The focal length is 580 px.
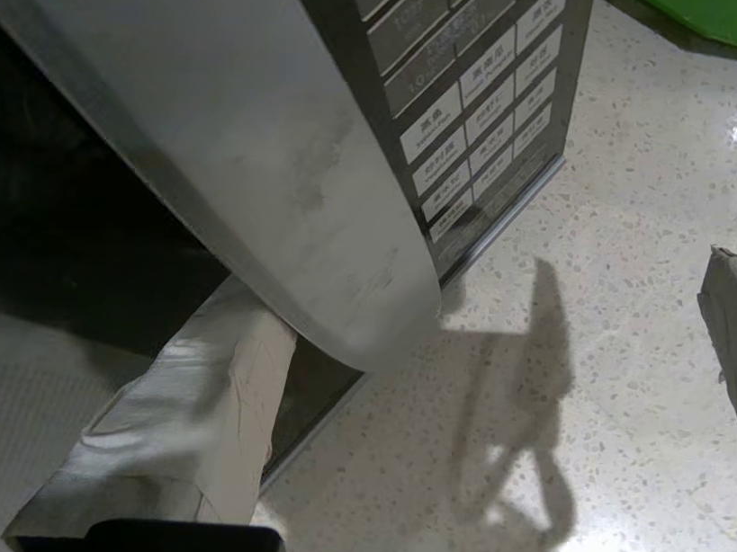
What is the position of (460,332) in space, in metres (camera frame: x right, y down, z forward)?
(0.048, 0.029, 0.293)

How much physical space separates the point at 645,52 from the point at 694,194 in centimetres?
9.4

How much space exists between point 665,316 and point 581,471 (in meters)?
0.09

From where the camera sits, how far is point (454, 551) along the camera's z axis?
261 mm

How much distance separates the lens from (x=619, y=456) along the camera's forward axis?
0.26m

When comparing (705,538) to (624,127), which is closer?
(705,538)

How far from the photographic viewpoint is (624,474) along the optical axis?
0.26 m

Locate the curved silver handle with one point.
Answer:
[236, 147]

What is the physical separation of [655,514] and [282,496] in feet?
0.58

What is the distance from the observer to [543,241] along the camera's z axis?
299 millimetres

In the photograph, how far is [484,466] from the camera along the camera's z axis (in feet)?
0.89

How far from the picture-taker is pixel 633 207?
0.29 m

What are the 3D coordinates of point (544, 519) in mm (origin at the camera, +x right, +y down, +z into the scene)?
(82, 114, 257)

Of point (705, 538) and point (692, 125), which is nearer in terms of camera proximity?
point (705, 538)

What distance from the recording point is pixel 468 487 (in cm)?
26.8

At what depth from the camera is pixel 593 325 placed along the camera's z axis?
280 millimetres

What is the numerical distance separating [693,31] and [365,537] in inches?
13.18
